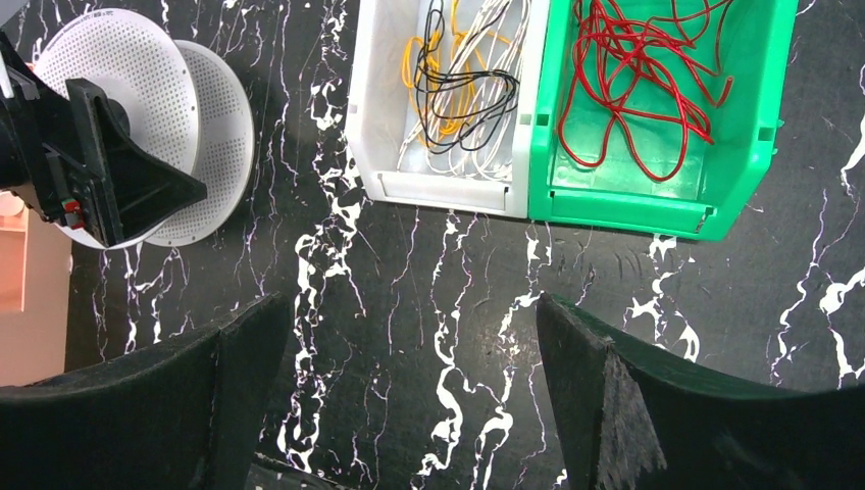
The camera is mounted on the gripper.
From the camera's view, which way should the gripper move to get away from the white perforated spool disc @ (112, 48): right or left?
right
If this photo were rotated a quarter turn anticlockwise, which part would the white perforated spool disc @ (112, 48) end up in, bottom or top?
bottom
